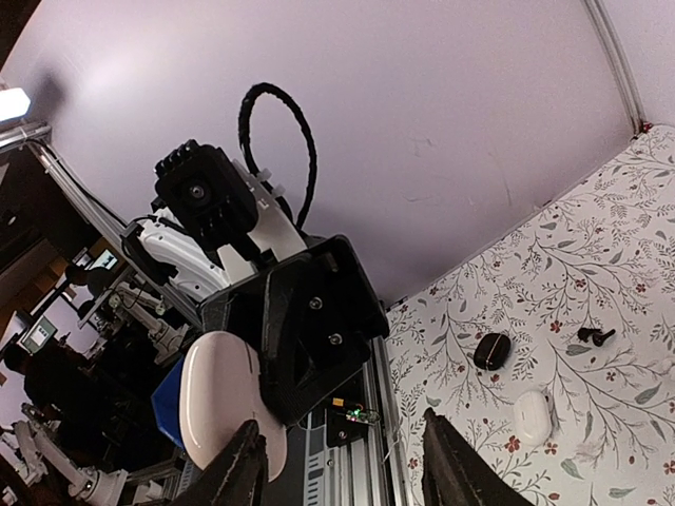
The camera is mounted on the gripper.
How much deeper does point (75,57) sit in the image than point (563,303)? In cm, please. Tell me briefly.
Point (75,57) is more remote from the camera than point (563,303) by 6.5 centimeters.
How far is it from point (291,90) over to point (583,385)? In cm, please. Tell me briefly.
Measured in 3D, the distance from point (291,90) to point (583,385) is 59.1 centimeters.
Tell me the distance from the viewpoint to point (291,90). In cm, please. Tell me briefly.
The camera is separated from point (291,90) by 54.9 centimeters.
